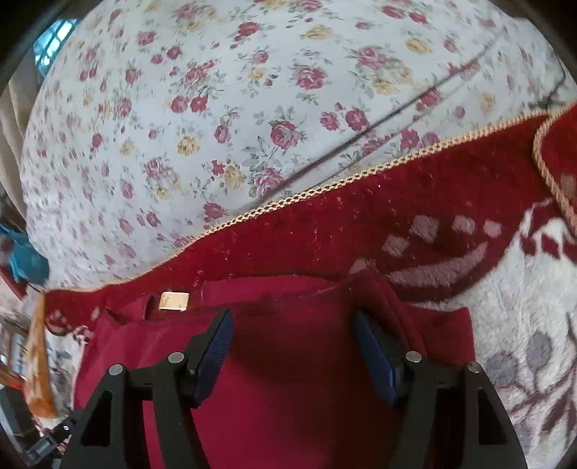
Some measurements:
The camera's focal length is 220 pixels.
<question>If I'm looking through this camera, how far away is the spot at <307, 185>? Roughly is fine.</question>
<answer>21 cm</answer>
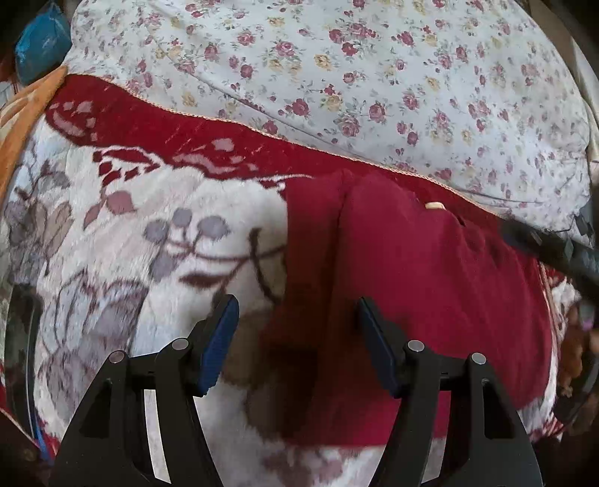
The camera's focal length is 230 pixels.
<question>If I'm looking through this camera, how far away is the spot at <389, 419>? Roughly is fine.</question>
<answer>9 cm</answer>
